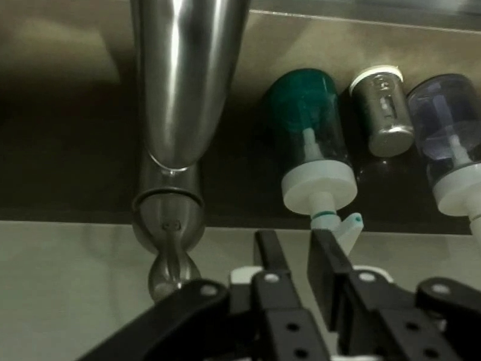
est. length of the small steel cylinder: 0.081 metres.
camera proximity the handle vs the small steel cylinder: The handle.
